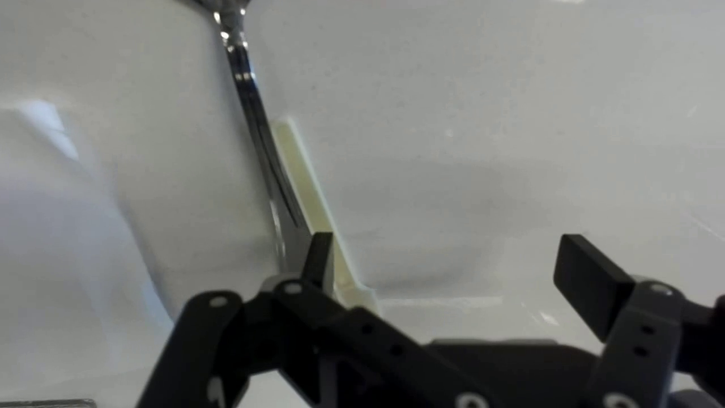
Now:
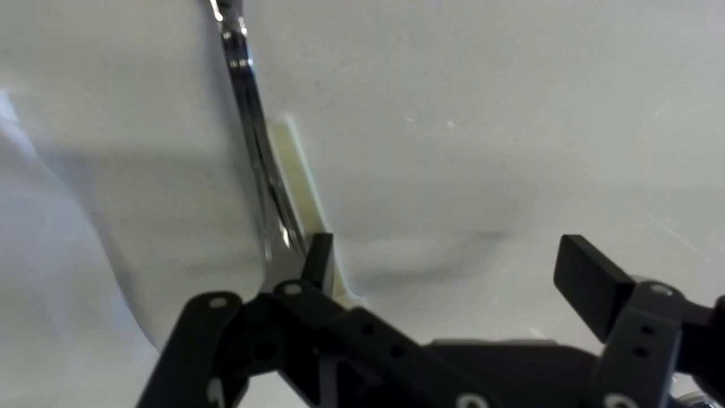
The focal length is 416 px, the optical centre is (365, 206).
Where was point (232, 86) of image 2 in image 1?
[238, 95]
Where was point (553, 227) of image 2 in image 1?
[554, 225]
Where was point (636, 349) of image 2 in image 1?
on the gripper
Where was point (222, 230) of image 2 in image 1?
[237, 225]
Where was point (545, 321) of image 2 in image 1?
[559, 317]
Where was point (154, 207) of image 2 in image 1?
[177, 204]
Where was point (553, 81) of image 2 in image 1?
[538, 75]
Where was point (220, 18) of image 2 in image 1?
[225, 36]
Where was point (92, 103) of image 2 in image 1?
[122, 114]
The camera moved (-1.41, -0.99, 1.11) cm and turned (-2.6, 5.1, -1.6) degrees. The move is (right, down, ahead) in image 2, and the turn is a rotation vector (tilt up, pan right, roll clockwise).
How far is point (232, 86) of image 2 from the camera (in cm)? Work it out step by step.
Same point in image 1: (238, 95)
Lens distortion: small
Corrected for the turn = (238, 95) rotated by (2.6, -5.1, 1.6) degrees = (198, 66)
Shift in x = 198 - 232 = -34 px
Pixels from centre = 198 - 365 = -167 px
Depth = (focal length * move right - pixels from centre * move ahead) / shift = (416 * (-1.41) - (-167) * 1.11) / (-34) = (-586.56 - (-185.37)) / (-34) = -401.19 / (-34) = 11.8 cm
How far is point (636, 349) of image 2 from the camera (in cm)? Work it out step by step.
Same point in image 1: it moves with the camera, so can't triangulate
Estimated depth ~ 8.5 cm
